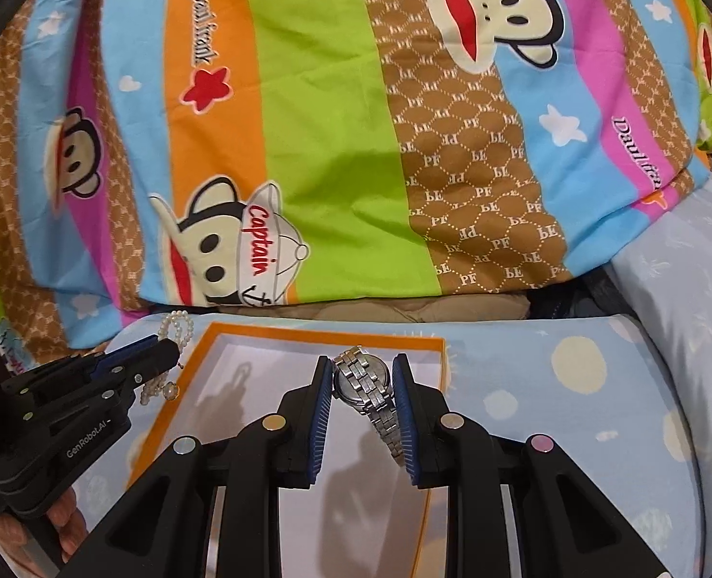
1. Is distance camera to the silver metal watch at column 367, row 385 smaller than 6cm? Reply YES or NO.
NO
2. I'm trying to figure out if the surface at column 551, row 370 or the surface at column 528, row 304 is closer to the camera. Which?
The surface at column 551, row 370
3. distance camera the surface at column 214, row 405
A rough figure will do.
Roughly 22cm
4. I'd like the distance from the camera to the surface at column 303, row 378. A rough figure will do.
Roughly 23cm
